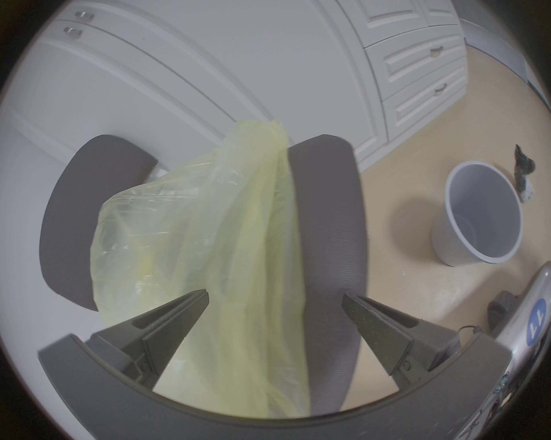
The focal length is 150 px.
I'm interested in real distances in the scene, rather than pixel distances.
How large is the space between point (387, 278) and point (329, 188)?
44.9 cm

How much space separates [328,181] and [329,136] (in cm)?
7.9

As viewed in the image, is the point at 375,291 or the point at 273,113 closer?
the point at 273,113

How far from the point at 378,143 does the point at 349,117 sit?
7.82 inches

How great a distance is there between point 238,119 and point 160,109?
187mm

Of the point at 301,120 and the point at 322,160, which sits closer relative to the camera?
the point at 322,160

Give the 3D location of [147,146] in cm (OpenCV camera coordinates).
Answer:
(-32.2, -18.9, 28.0)

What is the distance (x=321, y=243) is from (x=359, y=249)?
3.5cm

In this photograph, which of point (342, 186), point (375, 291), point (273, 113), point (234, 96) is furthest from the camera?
point (375, 291)

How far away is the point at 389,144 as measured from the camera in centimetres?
48.0

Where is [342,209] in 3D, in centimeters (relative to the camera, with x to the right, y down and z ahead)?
(6.6, -1.1, 13.7)

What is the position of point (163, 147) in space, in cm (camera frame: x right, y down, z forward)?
(-28.4, -18.7, 29.9)

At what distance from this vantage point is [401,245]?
1.312 feet

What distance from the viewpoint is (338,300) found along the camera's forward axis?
108mm

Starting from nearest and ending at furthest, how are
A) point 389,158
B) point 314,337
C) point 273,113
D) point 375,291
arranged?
point 314,337 < point 273,113 < point 375,291 < point 389,158

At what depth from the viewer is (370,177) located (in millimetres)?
552

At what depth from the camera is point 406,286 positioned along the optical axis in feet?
1.137

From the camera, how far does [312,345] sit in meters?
0.099

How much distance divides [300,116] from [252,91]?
139 mm

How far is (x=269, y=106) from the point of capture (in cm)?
30.6

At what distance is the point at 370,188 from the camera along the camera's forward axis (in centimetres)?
53.8

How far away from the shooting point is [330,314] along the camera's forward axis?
0.106 m
